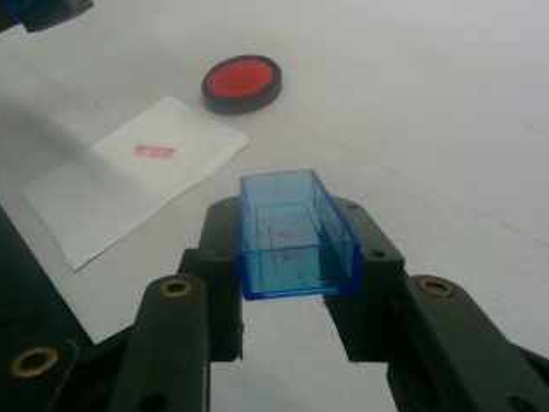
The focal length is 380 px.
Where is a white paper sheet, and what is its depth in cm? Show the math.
Pixel: (134, 179)
Edge pixels: (47, 229), (205, 116)
Size in pixels = √((205 − 47)² + (229 − 116)²) = 194 px
Real size ≈ 14.8 cm
Distance from the camera = focal length × real size / size in pixels = 380 × 14.8 / 194 = 29.0 cm
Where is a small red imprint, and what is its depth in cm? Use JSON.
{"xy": [153, 154], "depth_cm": 29.7}
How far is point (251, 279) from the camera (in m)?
0.079
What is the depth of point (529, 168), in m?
0.226
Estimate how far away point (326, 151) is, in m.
0.266
